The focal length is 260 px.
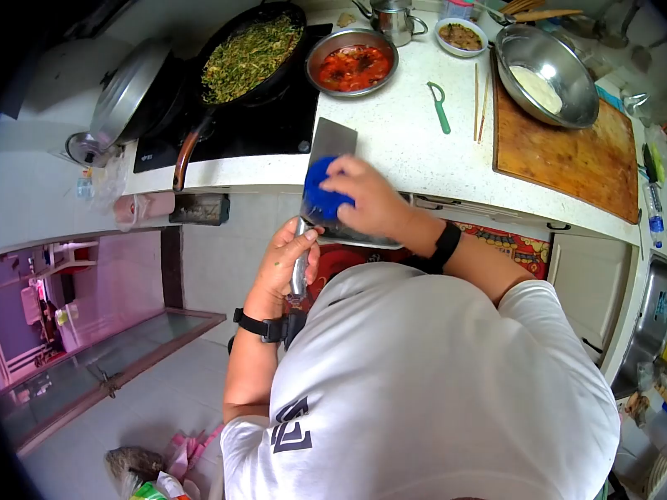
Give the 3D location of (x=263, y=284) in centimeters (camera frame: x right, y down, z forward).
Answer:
(-10.3, 4.9, 36.2)

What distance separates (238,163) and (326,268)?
75.8 cm

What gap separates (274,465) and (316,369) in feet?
0.339

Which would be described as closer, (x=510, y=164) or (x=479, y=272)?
(x=479, y=272)

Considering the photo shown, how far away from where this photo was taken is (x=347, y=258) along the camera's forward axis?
49.02 inches

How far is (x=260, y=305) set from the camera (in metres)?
0.363

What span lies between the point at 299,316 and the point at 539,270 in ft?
4.531

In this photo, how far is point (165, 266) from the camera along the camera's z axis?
167.1cm

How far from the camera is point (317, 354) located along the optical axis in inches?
9.52

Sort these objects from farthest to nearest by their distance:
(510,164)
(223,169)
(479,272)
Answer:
1. (223,169)
2. (510,164)
3. (479,272)

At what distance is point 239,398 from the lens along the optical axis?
0.318 metres

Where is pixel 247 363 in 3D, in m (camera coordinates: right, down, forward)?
(-0.133, 0.167, 0.342)

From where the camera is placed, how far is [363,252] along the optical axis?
4.151ft

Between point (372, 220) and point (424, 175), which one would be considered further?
point (424, 175)

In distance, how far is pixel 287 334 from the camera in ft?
1.288

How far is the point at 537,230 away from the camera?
1066 mm

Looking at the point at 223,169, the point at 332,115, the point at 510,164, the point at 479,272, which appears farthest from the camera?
the point at 223,169

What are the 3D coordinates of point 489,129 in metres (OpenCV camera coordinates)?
(0.355, -0.294, 0.474)

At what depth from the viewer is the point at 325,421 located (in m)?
0.173

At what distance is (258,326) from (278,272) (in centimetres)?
8.9

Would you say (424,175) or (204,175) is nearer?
(424,175)

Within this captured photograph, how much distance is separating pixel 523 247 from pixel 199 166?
1.513 m

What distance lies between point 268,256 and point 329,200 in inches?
4.66
